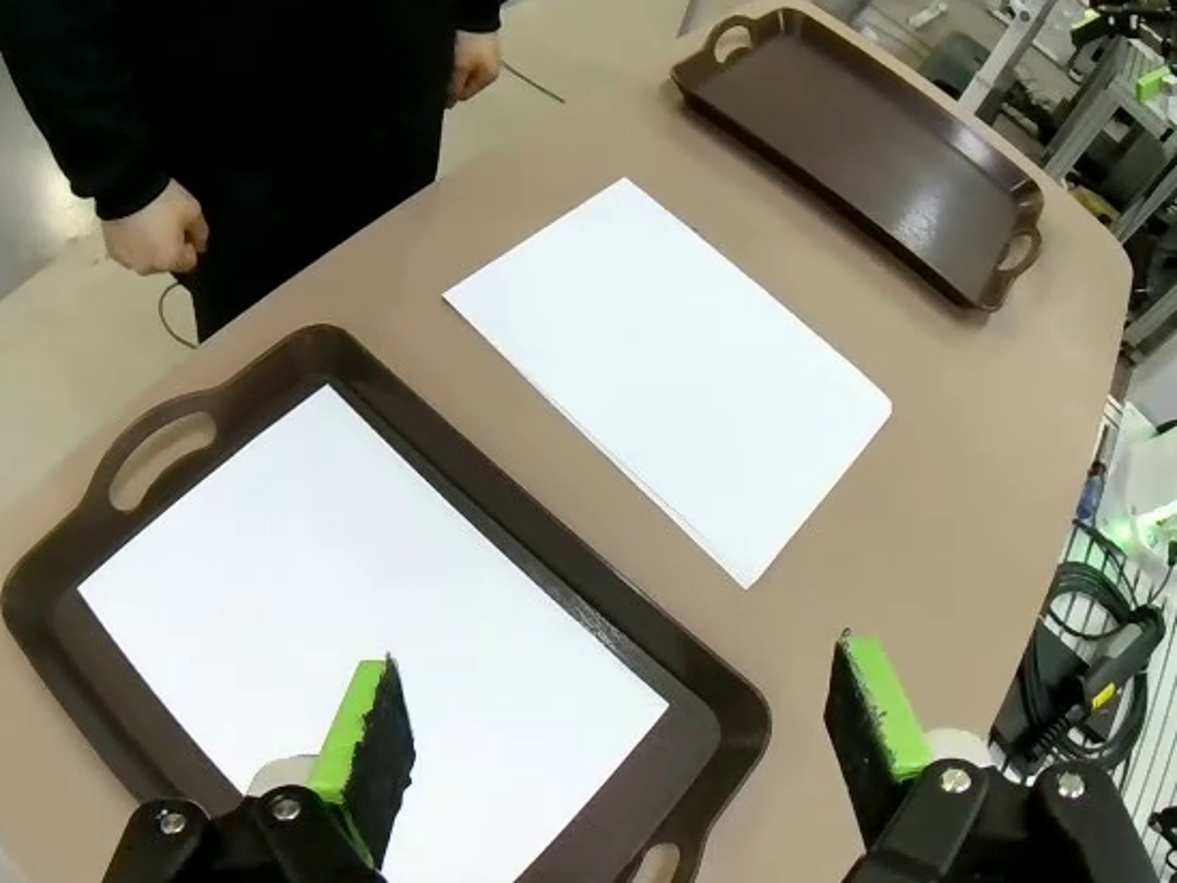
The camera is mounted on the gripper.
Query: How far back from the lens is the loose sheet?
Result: 22.2 inches
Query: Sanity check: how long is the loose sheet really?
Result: 11.7 inches
